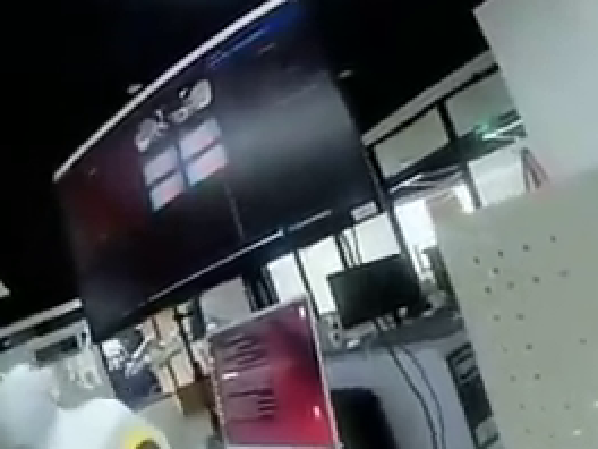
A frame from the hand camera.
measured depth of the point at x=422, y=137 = 14.7 feet
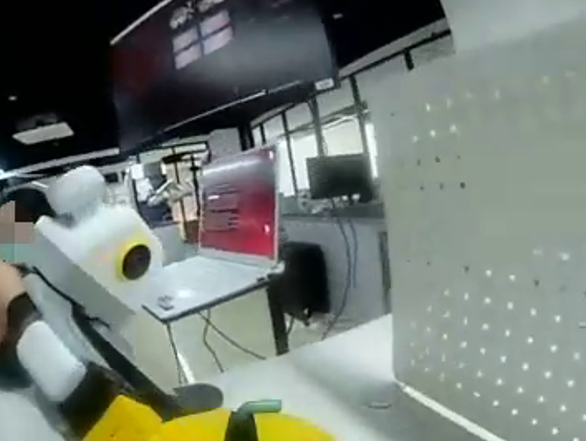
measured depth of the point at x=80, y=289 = 0.5 feet
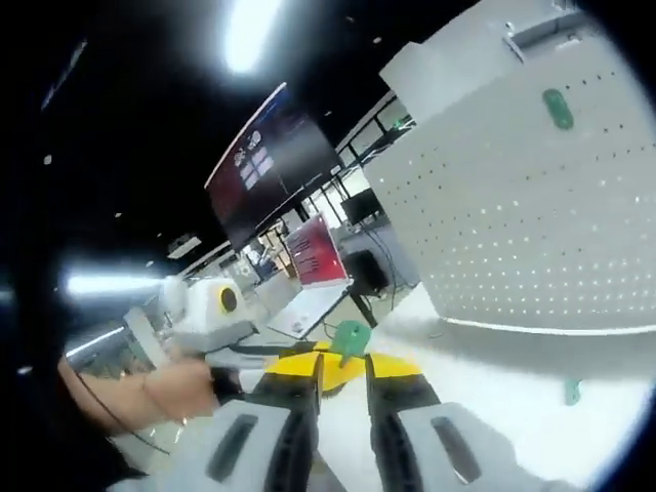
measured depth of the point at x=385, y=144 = 12.7 feet
